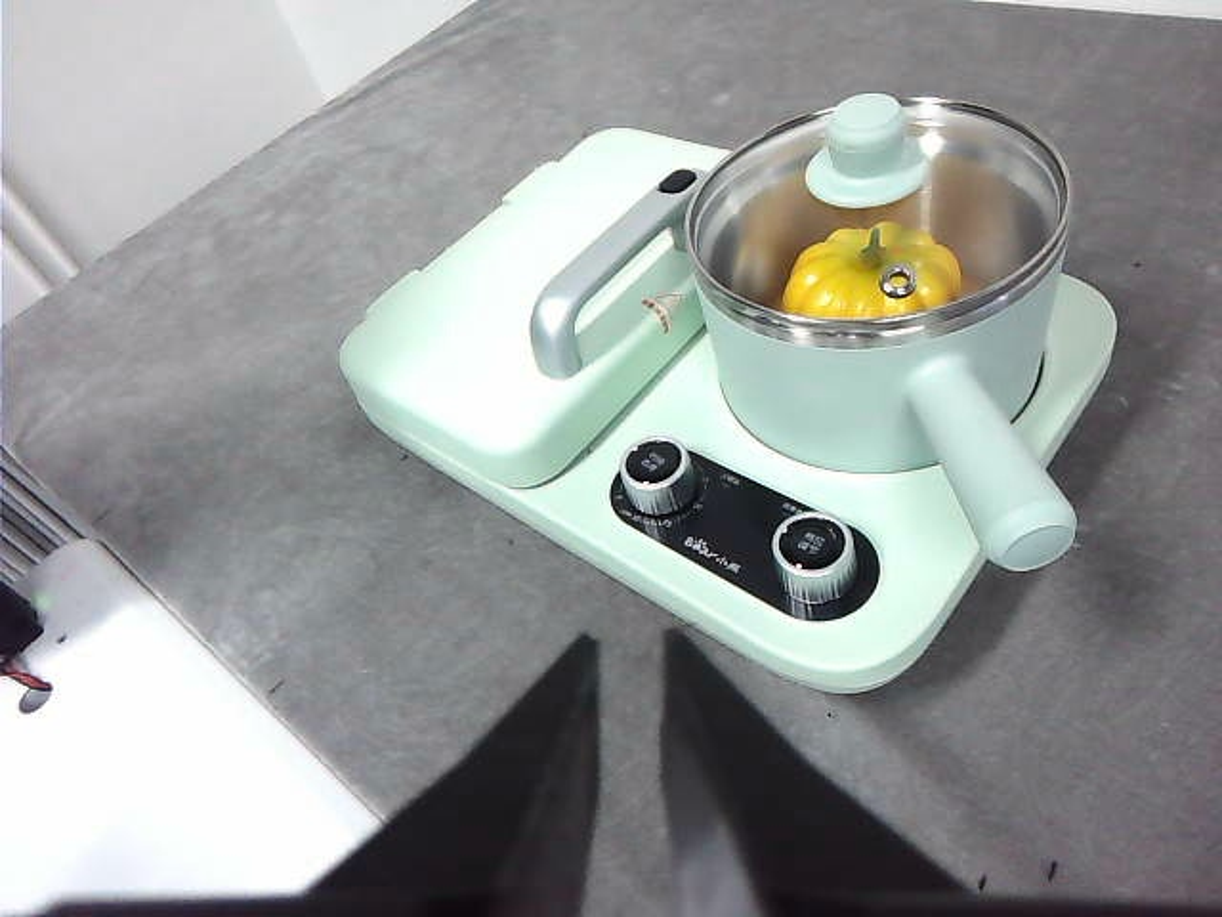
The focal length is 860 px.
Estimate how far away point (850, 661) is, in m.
0.334
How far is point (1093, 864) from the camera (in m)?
0.320
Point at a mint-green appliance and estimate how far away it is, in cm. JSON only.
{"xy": [545, 363], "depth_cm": 42.2}
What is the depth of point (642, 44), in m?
0.836
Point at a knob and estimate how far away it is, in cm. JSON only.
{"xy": [812, 543], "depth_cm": 35.2}
